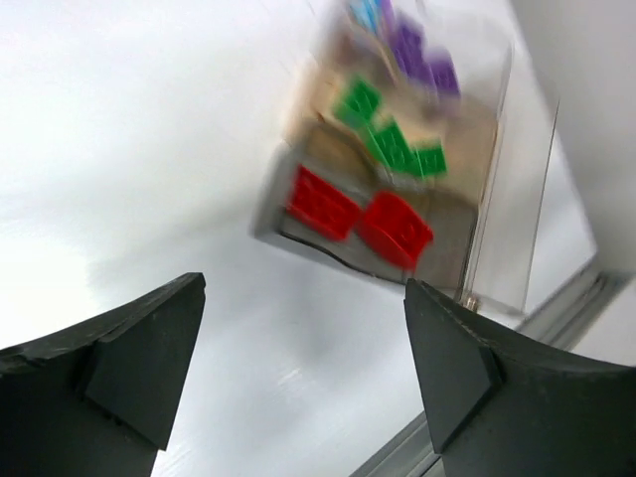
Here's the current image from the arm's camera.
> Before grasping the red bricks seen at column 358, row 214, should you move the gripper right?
Yes.
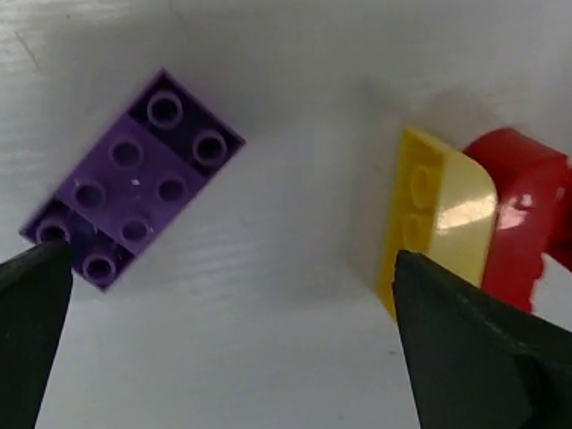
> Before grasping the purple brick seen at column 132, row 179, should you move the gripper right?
No.
